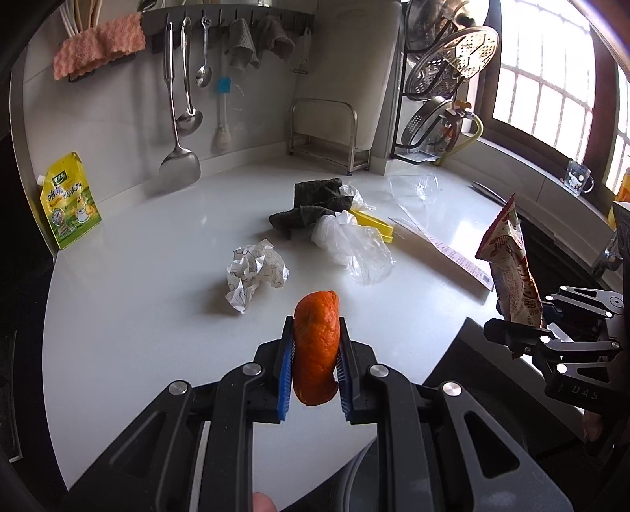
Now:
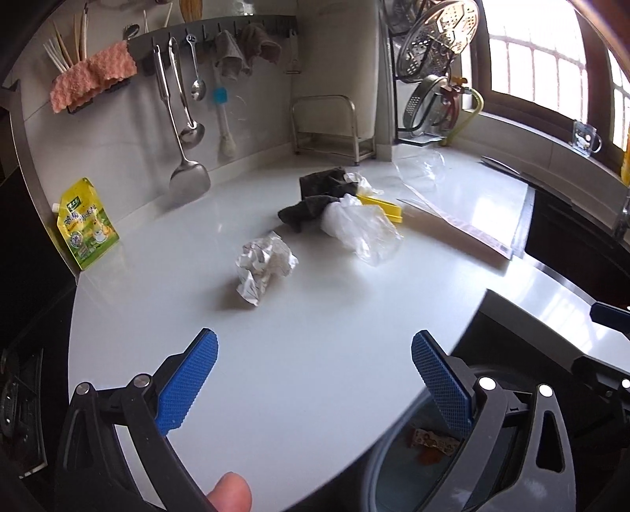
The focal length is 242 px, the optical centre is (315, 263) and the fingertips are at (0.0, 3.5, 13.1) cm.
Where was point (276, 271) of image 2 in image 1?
[265, 279]
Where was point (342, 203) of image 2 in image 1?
[338, 219]
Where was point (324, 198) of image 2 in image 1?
[319, 209]
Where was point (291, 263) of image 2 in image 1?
[283, 276]
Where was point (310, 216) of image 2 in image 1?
[302, 225]
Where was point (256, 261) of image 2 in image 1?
[248, 269]
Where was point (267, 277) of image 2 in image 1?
[255, 285]
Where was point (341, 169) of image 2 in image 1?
[339, 182]
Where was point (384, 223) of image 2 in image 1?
[380, 247]
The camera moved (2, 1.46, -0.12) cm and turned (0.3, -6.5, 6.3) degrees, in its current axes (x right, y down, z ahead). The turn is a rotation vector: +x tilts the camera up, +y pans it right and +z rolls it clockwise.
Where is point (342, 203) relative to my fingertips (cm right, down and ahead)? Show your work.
Match in image 1: (338, 219)
Lens distortion: small
Without the rotation = (338, 219) rotated by (-0.3, 6.5, -6.3) degrees = (361, 216)
Shift in x = 361 - 342 = 19 px
Pixels from centre = 361 - 315 = 46 px
Depth = (focal length × move right - pixels from centre × move ahead) / shift = (242 × 2 - 46 × (-0.12)) / 19 = (484 - (-5.52)) / 19 = 489.52 / 19 = 25.8 cm
Right of the camera ≈ 3.0 cm
Down from the camera ≈ -6.5 cm
From the fingertips = (right, down, depth) - fingertips = (3.0, -6.5, 25.8) - (0.0, 3.5, 13.1) = (3.0, -10.0, 12.7) cm
Would closing now pinch that exact spot? no
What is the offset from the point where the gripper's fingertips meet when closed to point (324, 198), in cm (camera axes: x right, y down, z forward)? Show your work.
Match in image 1: (319, 209)
Lens distortion: small
Without the rotation = (319, 209) rotated by (-0.3, 6.5, -6.3) degrees = (341, 208)
Shift in x = 341 - 324 = 17 px
Pixels from centre = 341 - 315 = 26 px
Depth = (focal length × move right - pixels from centre × move ahead) / shift = (242 × 2 - 26 × (-0.12)) / 17 = (484 - (-3.12)) / 17 = 487.12 / 17 = 28.7 cm
Right of the camera ≈ 1.1 cm
Down from the camera ≈ -7.9 cm
From the fingertips = (right, down, depth) - fingertips = (1.1, -7.9, 28.7) - (0.0, 3.5, 13.1) = (1.1, -11.4, 15.6) cm
Would closing now pinch that exact spot? no
